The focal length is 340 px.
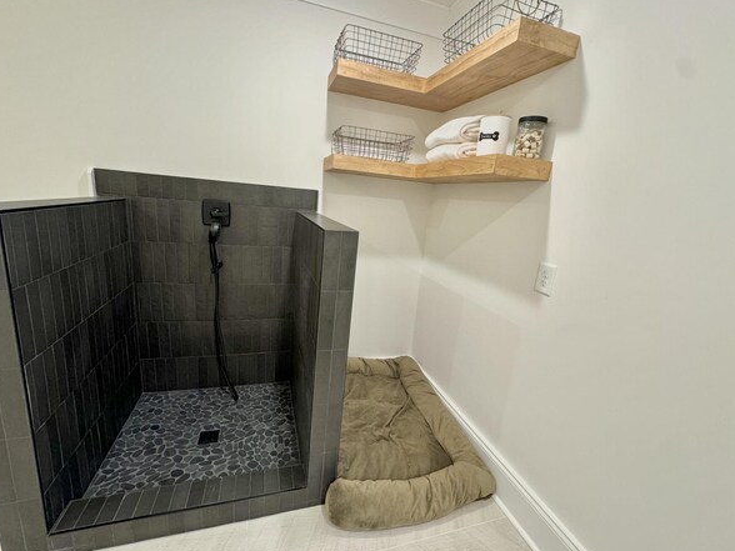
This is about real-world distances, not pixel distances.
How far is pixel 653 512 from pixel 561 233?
846 mm

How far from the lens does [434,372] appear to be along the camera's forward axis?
2.05 meters

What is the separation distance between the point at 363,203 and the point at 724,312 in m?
1.59

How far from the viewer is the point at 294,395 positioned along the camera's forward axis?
177cm

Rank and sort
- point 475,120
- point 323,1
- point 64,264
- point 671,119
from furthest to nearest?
point 323,1 → point 475,120 → point 64,264 → point 671,119

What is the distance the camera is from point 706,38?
0.81 meters

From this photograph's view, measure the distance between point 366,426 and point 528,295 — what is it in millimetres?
993

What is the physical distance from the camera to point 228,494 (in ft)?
4.03

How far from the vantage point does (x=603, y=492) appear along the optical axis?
3.38ft

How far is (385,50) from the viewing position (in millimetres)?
1854

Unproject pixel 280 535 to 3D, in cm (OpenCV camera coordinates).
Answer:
(-31, 93, 120)

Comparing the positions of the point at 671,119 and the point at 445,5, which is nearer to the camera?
the point at 671,119

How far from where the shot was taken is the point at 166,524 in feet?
3.77

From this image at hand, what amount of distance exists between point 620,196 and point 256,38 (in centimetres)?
169

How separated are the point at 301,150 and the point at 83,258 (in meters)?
1.09

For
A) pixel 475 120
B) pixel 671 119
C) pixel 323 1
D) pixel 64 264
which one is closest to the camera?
pixel 671 119

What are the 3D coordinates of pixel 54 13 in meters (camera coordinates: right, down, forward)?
(-1.28, -1.07, 1.37)

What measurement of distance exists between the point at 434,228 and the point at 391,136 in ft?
1.96

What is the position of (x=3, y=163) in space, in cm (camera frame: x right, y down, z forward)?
(-155, -48, 143)

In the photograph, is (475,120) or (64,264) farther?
(475,120)

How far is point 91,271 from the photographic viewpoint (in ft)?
4.10

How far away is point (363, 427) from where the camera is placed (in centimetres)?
167
